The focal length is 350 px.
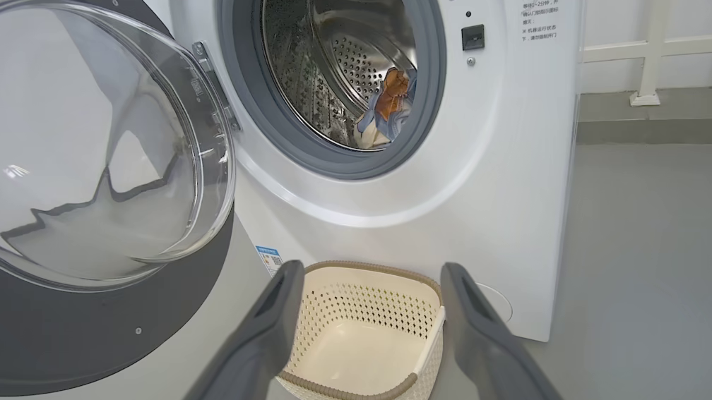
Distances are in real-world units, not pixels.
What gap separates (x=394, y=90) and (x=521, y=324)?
39.7 cm

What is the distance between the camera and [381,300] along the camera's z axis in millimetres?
588

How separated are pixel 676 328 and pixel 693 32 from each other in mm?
793

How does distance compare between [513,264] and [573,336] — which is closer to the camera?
[513,264]

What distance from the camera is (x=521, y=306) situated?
473 millimetres

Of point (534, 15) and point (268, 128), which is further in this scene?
point (268, 128)

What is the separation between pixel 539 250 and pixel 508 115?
0.571 ft

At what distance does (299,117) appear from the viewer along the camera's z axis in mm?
577

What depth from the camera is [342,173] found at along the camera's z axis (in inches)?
20.62

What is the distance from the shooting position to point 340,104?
663mm

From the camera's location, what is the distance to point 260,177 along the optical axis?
1.948 feet

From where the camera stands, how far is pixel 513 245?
1.397 ft

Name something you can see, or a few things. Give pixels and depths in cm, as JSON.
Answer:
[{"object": "darker skirting strip", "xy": [693, 130], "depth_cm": 87.4}]

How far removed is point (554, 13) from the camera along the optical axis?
287mm

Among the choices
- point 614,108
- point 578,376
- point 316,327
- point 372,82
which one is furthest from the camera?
point 614,108

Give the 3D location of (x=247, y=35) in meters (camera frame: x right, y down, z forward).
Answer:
(-0.151, -0.229, 0.493)

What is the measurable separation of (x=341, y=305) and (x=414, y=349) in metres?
0.151

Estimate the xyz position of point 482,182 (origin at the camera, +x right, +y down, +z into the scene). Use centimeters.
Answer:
(14.6, -2.0, 40.1)
